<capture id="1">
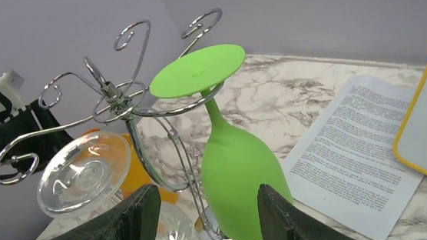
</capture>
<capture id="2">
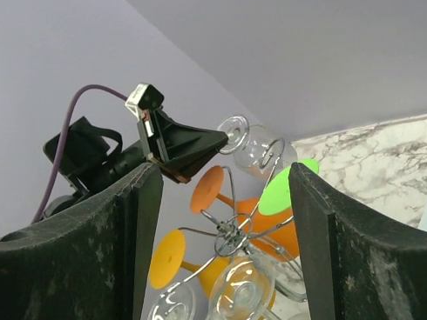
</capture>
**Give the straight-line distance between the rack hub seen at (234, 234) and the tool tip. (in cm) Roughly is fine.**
25 centimetres.

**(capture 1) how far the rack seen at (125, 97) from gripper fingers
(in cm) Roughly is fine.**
18 centimetres.

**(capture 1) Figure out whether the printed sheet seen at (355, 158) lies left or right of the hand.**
Right.

